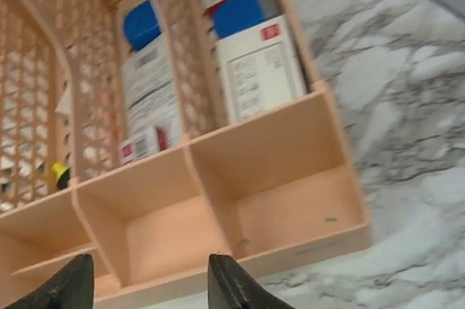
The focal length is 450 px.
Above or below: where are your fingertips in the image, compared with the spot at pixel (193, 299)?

The fingertips appear above the spot at pixel (193, 299) in the image.

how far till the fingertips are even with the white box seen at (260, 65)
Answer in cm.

19.9 cm.

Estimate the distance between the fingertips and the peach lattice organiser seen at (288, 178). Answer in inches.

About 7.4 in straight-line.

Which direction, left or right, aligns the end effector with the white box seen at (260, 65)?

That's right.

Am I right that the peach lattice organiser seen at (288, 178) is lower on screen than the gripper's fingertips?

No.

